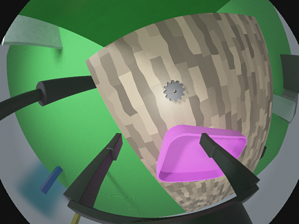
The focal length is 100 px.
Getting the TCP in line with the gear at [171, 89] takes 2.9 cm to the right and 5.0 cm up.
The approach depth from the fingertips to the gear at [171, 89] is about 11.1 cm.
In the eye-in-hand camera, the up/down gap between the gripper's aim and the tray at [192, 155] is 14.5 cm down.
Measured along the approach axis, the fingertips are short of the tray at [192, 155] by 12.3 cm.
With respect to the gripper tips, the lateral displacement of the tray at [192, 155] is 11.5 cm to the right.
